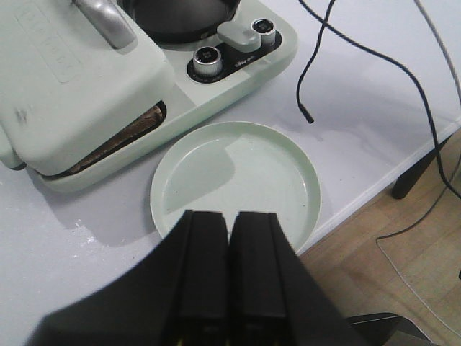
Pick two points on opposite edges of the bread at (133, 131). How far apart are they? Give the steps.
Actual span: about 11.1 cm
Endpoints: (77, 172), (165, 109)
Apparent span = sqrt((165 - 77)^2 + (172 - 109)^2) = 108 px
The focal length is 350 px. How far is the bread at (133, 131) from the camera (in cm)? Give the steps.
Depth = focal length * actual span / apparent span = 350 * 11.1 / 108 = 36.0 cm
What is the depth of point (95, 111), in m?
0.32
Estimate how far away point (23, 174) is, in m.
0.42
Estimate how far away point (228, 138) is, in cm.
43.2
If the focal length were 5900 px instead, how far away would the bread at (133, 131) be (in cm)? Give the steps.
Depth = focal length * actual span / apparent span = 5900 * 11.1 / 108 = 606.4 cm
